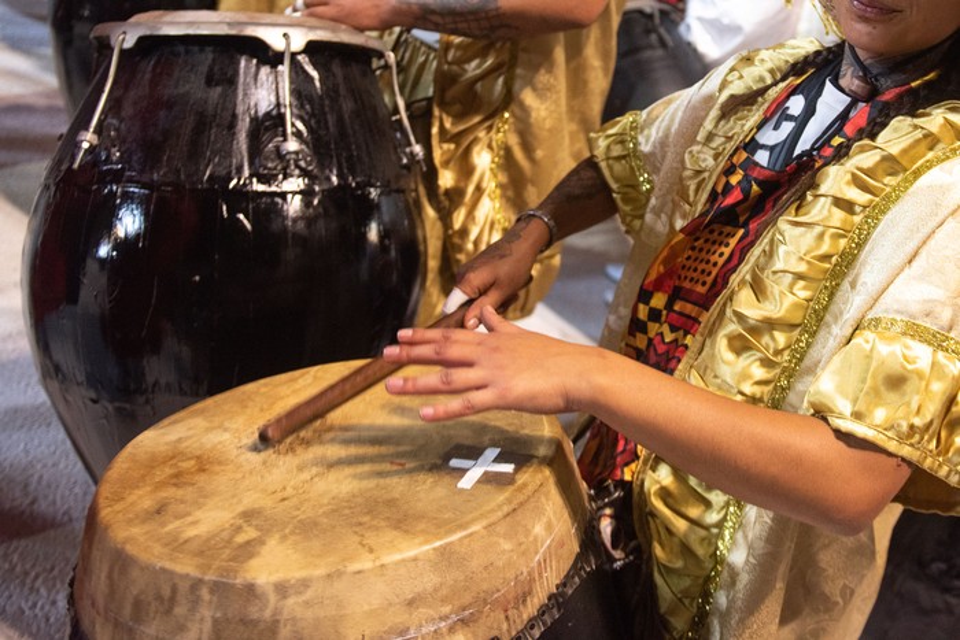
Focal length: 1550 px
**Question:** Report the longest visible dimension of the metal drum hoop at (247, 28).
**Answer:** I'd put the metal drum hoop at (247, 28) at 0.31 m.

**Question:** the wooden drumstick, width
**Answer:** Probably around 0.02 m.

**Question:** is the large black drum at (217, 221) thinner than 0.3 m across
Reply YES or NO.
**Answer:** NO

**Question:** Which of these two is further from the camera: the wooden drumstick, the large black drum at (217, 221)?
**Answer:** The large black drum is further.

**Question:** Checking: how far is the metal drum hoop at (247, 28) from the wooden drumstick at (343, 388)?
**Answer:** About 0.44 m apart.

